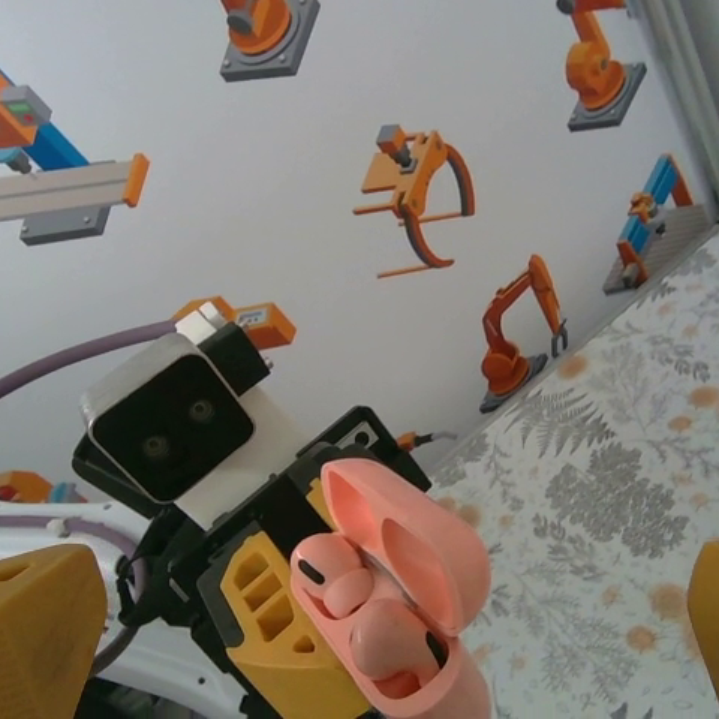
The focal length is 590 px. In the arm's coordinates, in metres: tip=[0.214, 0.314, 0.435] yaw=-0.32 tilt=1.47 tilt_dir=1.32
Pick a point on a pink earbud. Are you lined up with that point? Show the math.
Pink earbud: at (327, 562)
Going straight down, the gripper lands: below the image
Offset right in the image ~ -0.033 m
Offset up in the image ~ 0.030 m
Image right, in the arm's axes = (cos(yaw), sin(yaw)) = (cos(-0.32), sin(-0.32)) = (0.949, -0.315)
Image up, in the arm's axes = (-sin(yaw), cos(yaw)) = (0.315, 0.949)
Move = offset right * image right + offset up * image up = -0.033 * (0.949, -0.315) + 0.030 * (0.315, 0.949) = (-0.022, 0.039) m
Target = tip + move = (0.214, 0.314) + (-0.022, 0.039) = (0.192, 0.353) m
Distance to move = sqrt((-0.022)**2 + 0.039**2) = 0.045 m
Lined up (within 0.02 m)? 0.045 >= 0.02, so no
